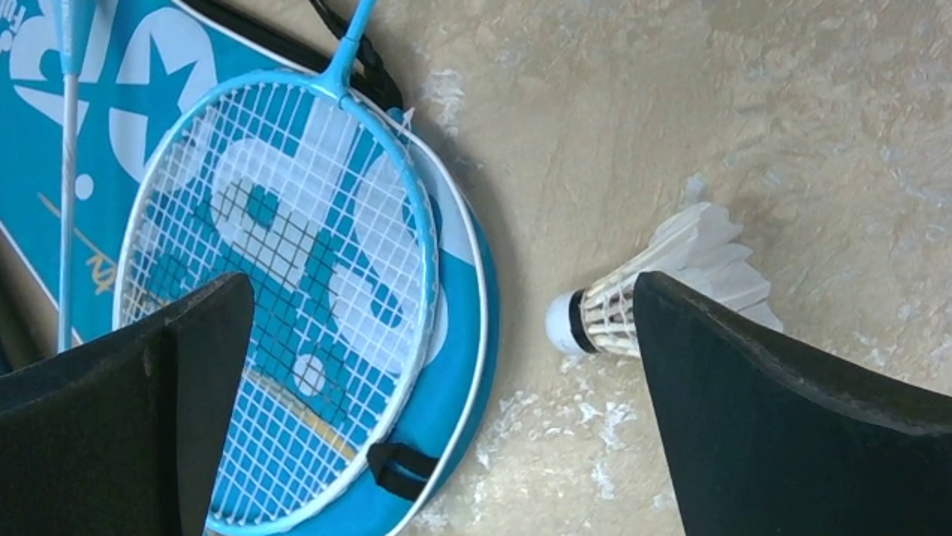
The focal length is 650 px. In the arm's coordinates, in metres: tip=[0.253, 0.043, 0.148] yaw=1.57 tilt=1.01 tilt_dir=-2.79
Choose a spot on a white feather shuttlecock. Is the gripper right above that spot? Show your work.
White feather shuttlecock: at (690, 250)
Spot straight below the gripper: (606, 260)
Offset right in the picture ≈ 0.041 m
Offset up in the picture ≈ 0.006 m
Picture right, in the arm's axes = (cos(yaw), sin(yaw)) = (cos(1.57), sin(1.57)) = (0.001, 1.000)
Picture up, in the arm's axes = (-sin(yaw), cos(yaw)) = (-1.000, 0.001)
Move = offset right × picture right + offset up × picture up = 0.041 × (0.001, 1.000) + 0.006 × (-1.000, 0.001) = (-0.006, 0.041) m
Target = tip + move = (0.253, 0.043) + (-0.006, 0.041) = (0.247, 0.084) m
Length of the move = √((-0.006)² + 0.041²) = 0.041 m
Lined up (within 0.02 m)? 0.041 ≥ 0.02, so no
